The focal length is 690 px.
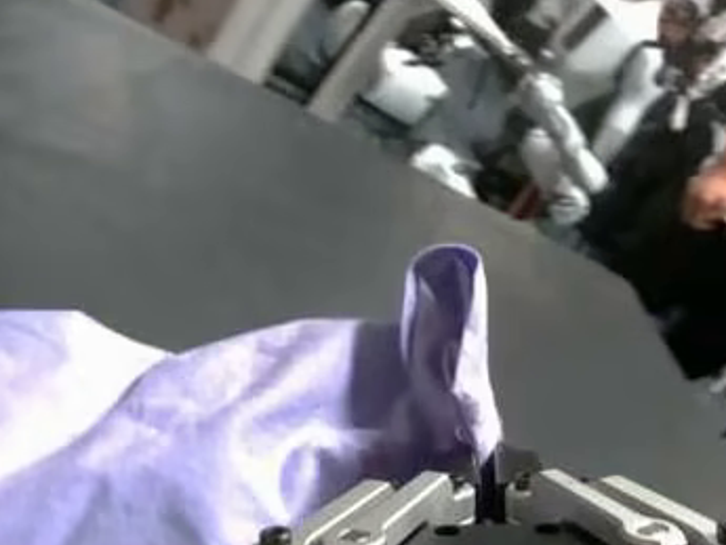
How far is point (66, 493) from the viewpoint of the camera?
0.23 metres

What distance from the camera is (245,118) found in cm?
53.9

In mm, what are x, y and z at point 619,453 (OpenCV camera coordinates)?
(215, 151, 550)

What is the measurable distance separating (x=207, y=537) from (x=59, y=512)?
4.6cm

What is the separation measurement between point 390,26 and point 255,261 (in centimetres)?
123.4

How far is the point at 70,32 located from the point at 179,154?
0.11 m

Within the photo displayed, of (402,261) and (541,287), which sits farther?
(541,287)

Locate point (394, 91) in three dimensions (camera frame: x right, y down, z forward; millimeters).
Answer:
(143, -763, 2959)

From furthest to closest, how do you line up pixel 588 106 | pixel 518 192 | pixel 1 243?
pixel 518 192 > pixel 588 106 > pixel 1 243

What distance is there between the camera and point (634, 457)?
1.847 ft

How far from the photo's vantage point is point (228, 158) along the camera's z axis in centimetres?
48.9

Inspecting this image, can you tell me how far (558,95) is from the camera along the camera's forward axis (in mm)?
1746

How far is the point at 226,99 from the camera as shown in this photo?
540mm

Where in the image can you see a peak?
(453,341)

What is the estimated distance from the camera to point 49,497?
0.766 feet

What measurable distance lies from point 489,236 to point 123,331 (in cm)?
42.2

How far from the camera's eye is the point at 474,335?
10.68 inches

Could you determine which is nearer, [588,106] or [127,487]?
[127,487]
